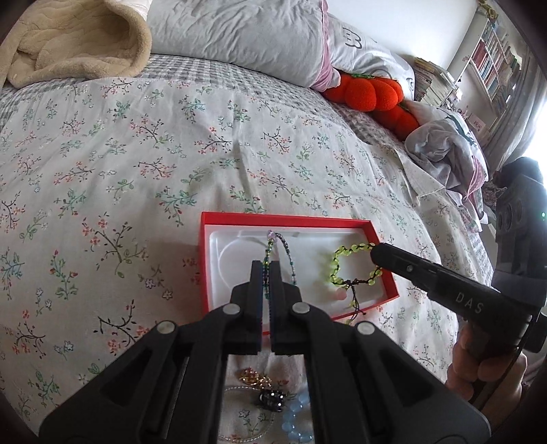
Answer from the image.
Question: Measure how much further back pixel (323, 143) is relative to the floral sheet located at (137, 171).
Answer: by 16.7 cm

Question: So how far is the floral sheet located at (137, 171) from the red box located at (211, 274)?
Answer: The distance is about 17.0 cm.

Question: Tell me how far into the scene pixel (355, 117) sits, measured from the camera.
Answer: Its depth is about 62.5 cm.

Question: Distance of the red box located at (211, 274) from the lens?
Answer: The red box located at (211, 274) sits about 14.5 cm away.

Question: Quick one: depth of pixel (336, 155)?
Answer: The camera is 39.7 cm from pixel (336, 155).

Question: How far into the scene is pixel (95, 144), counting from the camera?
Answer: That's 22.1 cm.

